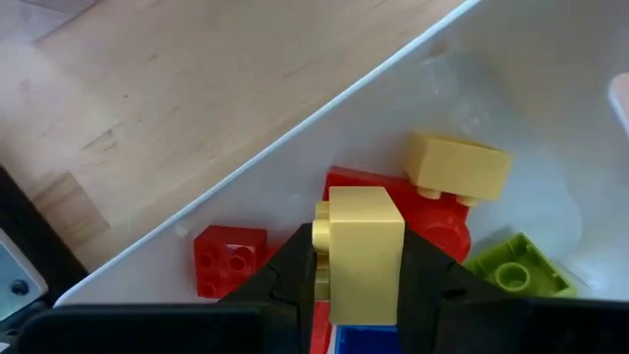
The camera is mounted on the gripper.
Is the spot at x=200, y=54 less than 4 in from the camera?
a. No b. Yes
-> a
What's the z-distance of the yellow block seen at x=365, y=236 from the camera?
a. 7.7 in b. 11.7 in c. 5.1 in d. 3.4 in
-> d
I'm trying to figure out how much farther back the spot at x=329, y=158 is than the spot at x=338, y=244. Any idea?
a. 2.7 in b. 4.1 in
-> a
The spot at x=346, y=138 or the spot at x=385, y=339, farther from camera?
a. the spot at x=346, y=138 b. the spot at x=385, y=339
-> a
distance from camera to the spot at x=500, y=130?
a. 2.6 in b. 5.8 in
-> b
